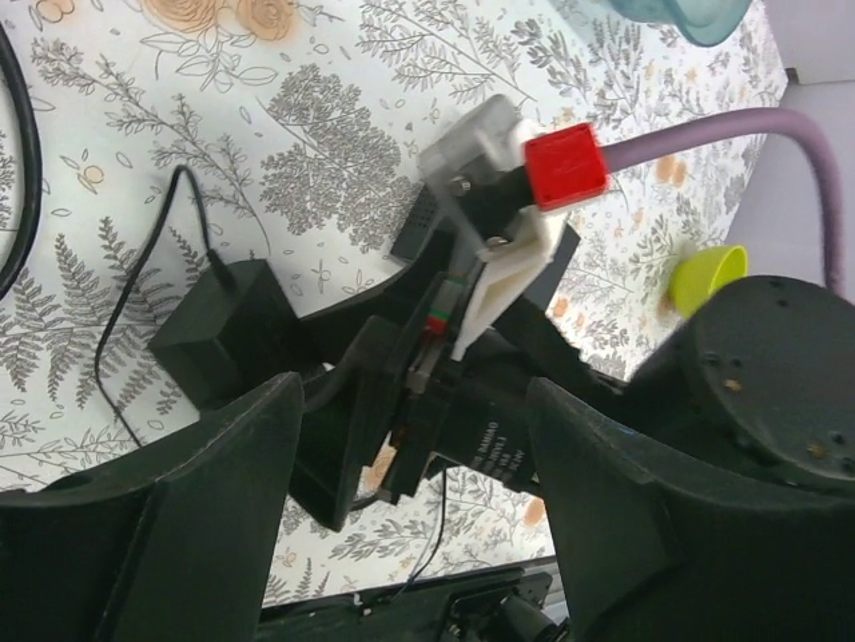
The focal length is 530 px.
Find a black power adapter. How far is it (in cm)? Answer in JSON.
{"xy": [233, 335], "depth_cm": 21.5}
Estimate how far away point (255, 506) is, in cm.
11.1
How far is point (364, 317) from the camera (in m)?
0.26
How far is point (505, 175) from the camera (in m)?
0.14
